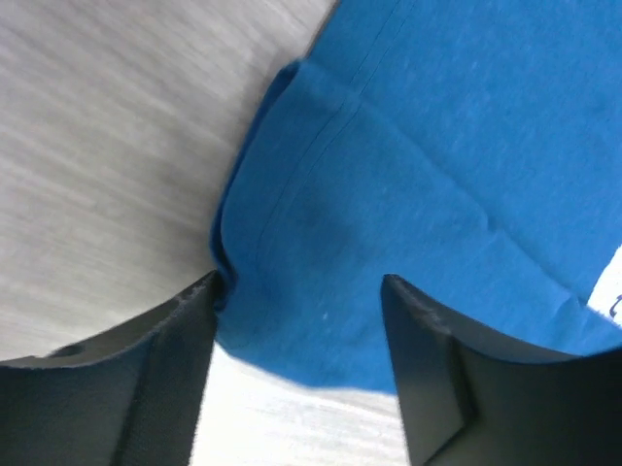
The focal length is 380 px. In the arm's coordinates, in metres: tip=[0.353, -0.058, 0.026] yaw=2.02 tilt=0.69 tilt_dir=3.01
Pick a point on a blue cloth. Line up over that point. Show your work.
Blue cloth: pixel (439, 148)
Where the gripper would land: (289, 268)
Gap right in the image ≈ 0.074 m
Gap up in the image ≈ 0.048 m
Image right, in the arm's axes = (cos(yaw), sin(yaw)) = (cos(2.02), sin(2.02)) = (-0.434, 0.901)
Image up, in the arm's axes = (-sin(yaw), cos(yaw)) = (-0.901, -0.434)
Move = gap right × image right + gap up × image up = 0.074 × (-0.434, 0.901) + 0.048 × (-0.901, -0.434) = (-0.075, 0.046) m
New position = tip + move = (0.353, -0.058) + (-0.075, 0.046) = (0.278, -0.012) m
Length of the move = √((-0.075)² + 0.046²) = 0.088 m
Lined up to begin with (within 0.02 m)? 0.088 ≥ 0.02, so no
